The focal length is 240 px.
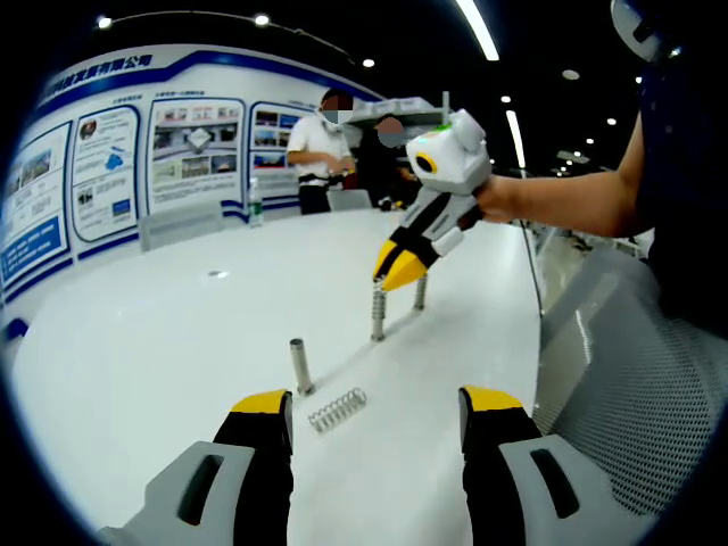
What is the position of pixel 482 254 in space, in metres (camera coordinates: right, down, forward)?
(0.338, -0.075, 0.671)

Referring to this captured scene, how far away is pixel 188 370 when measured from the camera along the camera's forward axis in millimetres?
196

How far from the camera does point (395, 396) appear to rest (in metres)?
0.201

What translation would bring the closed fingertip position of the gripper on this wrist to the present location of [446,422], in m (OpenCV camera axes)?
(0.060, 0.062, 0.055)

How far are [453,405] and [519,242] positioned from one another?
94.8 centimetres

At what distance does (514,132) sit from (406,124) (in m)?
2.444

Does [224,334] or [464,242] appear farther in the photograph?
[464,242]

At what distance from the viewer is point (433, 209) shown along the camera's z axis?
0.258m

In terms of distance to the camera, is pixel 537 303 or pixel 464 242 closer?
pixel 537 303

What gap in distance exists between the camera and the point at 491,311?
349 millimetres

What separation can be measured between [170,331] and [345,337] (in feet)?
0.849

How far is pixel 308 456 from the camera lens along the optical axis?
0.452 feet

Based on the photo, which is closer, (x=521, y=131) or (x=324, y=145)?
(x=324, y=145)

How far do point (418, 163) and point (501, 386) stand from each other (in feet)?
0.806

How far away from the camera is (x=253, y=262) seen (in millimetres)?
537

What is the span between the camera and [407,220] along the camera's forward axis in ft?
0.883

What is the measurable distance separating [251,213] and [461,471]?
1.076 m

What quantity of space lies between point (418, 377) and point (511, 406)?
0.157m

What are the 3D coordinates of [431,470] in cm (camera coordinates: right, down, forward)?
(4.4, 13.7, 12.9)

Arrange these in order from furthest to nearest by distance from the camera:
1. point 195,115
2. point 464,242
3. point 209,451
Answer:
point 195,115
point 464,242
point 209,451

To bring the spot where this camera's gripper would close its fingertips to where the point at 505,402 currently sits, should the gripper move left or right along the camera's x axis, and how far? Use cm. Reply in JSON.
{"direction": "right", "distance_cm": 5.2}

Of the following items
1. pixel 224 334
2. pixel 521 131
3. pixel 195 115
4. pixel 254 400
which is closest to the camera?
pixel 254 400

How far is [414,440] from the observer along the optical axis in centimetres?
15.5

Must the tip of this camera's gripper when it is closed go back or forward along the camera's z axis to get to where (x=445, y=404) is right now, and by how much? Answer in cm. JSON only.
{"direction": "forward", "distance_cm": 7.4}

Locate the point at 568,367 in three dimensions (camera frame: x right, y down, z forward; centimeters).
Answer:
(24.9, 11.2, 21.3)

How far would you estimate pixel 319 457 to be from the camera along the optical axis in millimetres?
138

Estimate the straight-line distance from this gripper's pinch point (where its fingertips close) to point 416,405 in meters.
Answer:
0.099
